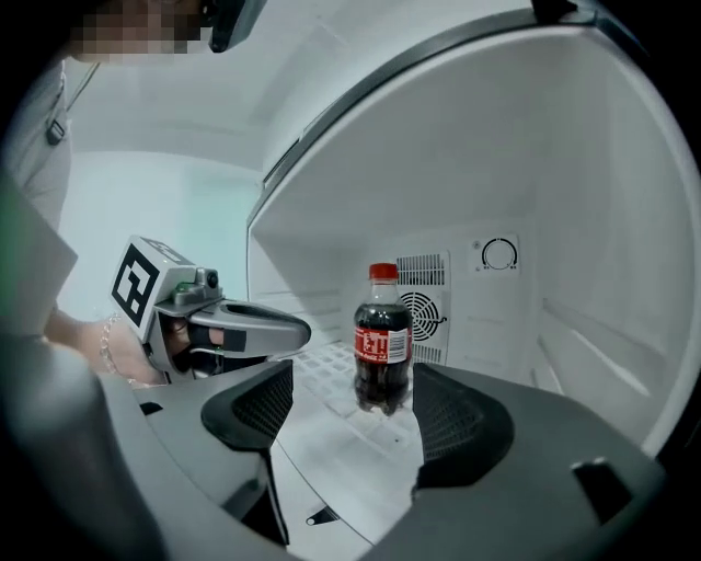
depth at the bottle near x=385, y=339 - 0.145 m
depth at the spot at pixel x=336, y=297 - 0.367 m
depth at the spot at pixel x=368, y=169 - 0.108 m
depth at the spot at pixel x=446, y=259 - 0.218 m
